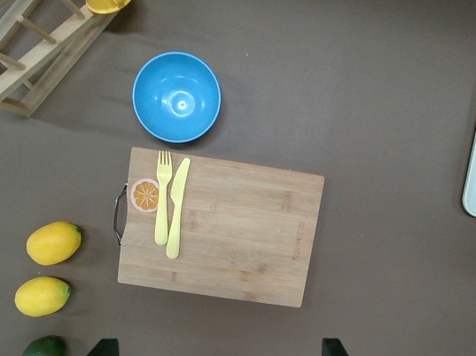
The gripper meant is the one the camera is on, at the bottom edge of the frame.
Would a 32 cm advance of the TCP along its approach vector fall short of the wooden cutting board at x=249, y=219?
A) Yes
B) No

A

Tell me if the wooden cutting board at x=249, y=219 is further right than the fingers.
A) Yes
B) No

A

